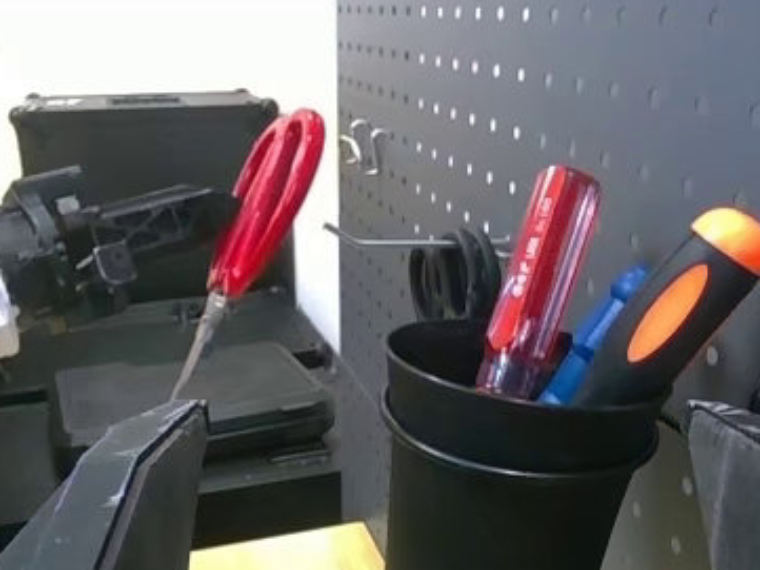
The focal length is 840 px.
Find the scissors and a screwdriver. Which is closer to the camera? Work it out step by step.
Scissors: at (281, 184), depth ~ 36.8 cm
Screwdriver: at (697, 287), depth ~ 21.4 cm
Comparison: 21.4 < 36.8
Answer: screwdriver
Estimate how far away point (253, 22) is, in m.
1.58
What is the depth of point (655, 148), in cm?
28.1
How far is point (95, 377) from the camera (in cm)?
115.4
